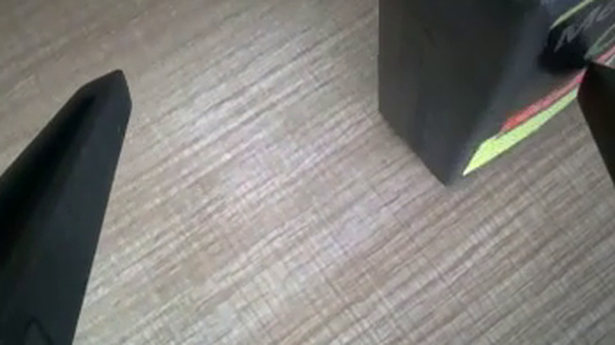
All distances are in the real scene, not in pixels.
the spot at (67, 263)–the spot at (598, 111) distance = 9.9cm.
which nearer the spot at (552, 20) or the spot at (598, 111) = The spot at (552, 20).
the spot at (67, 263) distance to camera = 8.7cm.
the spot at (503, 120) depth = 12.6cm.
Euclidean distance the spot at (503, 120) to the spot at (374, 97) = 5.2cm.
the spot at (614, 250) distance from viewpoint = 16.7cm.
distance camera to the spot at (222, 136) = 16.9cm.
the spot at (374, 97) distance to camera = 17.1cm.
